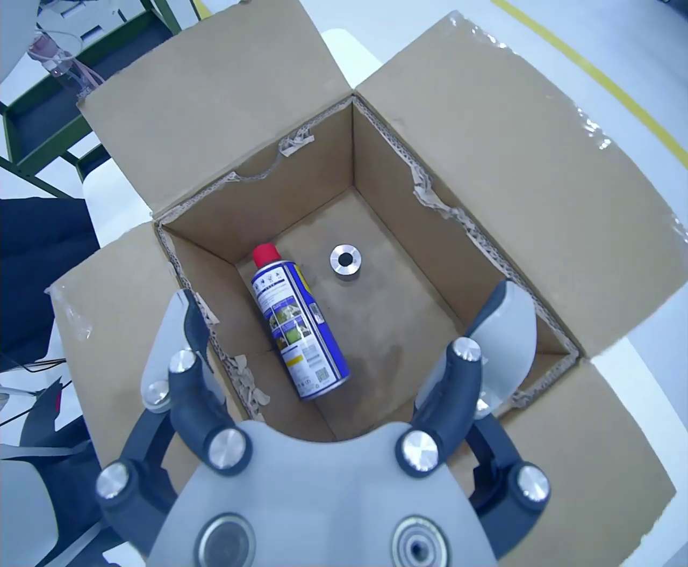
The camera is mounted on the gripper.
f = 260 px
> The spot at pixel column 544, row 241 or the spot at pixel column 387, row 395: which one is nearer the camera?
[a] the spot at pixel column 387, row 395
[b] the spot at pixel column 544, row 241
[b] the spot at pixel column 544, row 241
> Where along the depth axis is the spot at pixel column 128, row 366, counting from the camera?
[a] 19.8 centimeters
[b] 31.7 centimeters
[a] 19.8 centimeters
> Which is further into the scene, the spot at pixel column 425, row 141 or the spot at pixel column 504, row 356?
[a] the spot at pixel column 425, row 141
[b] the spot at pixel column 504, row 356
[a] the spot at pixel column 425, row 141
> Camera distance of the spot at pixel column 581, row 377?
[a] 9.3 centimeters
[b] 16.8 centimeters
[b] 16.8 centimeters
> Could you estimate how far the spot at pixel column 383, row 148 is from the camera?
[a] 25.1 centimeters
[b] 55.0 centimeters
[a] 25.1 centimeters
